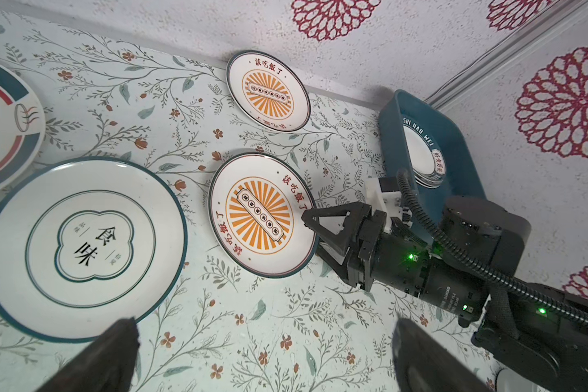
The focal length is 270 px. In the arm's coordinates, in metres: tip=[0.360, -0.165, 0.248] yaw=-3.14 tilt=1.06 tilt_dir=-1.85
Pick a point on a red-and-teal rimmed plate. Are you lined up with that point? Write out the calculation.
Red-and-teal rimmed plate: pixel (261, 199)
Spot straight below the gripper: (155, 346)
Error right in the picture ≈ 0.118 m
Error up in the picture ≈ 0.180 m
Picture right, in the arm's axes = (cos(yaw), sin(yaw)) = (cos(-3.14), sin(-3.14)) = (-1.000, -0.002)
Picture up, in the arm's axes = (-sin(yaw), cos(yaw)) = (0.002, -1.000)
Move = error right × picture right + error up × picture up = 0.118 × (-1.000, -0.002) + 0.180 × (0.002, -1.000) = (-0.118, -0.180) m
Target = tip + move = (0.360, -0.165) + (-0.118, -0.180) = (0.242, -0.345) m
Distance to move = √((-0.118)² + (-0.180)²) = 0.215 m
Lined up (within 0.02 m)? 0.215 ≥ 0.02, so no
